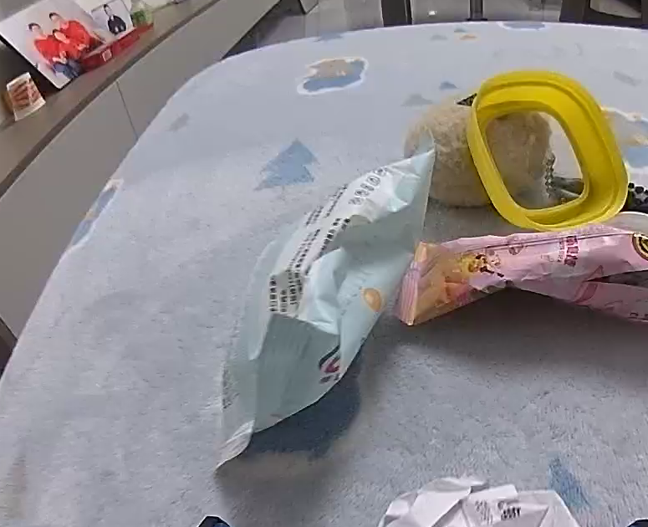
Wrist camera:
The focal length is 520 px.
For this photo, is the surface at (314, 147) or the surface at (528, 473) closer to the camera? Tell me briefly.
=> Pretty sure it's the surface at (528, 473).
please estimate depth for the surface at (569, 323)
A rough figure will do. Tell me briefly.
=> Depth: 17 centimetres.
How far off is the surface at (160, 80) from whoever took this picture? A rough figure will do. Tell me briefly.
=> It's about 113 centimetres away.
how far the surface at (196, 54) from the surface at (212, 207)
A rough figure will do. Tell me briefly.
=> It's about 126 centimetres.
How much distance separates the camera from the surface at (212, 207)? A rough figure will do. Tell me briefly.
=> 28 centimetres.
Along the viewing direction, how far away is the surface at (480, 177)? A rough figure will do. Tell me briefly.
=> The depth is 20 centimetres.
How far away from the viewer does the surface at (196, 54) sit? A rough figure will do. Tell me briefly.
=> Maybe 135 centimetres.
